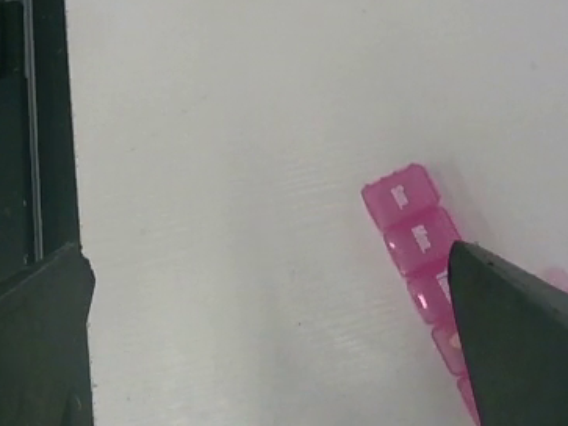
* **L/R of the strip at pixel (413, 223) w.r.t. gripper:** Right
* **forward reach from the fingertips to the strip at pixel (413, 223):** 11.7 centimetres
